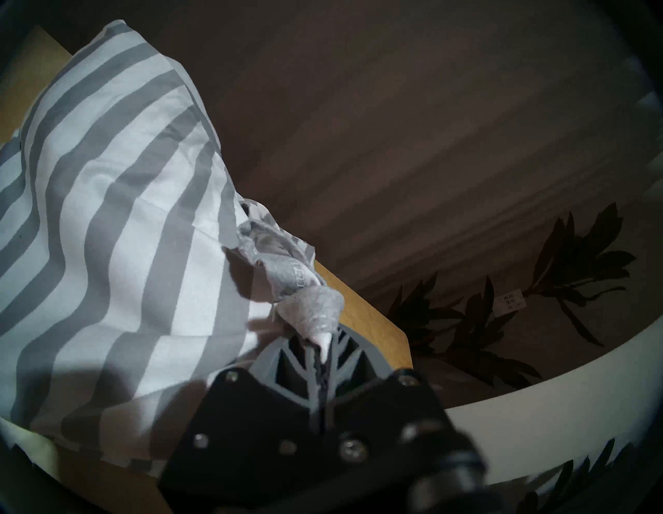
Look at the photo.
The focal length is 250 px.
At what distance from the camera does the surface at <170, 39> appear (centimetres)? 55.1 cm
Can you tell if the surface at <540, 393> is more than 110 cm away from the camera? No
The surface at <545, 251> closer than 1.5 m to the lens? Yes
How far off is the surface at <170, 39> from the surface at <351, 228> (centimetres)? 84.9 cm
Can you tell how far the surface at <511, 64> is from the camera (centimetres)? 55.4 cm
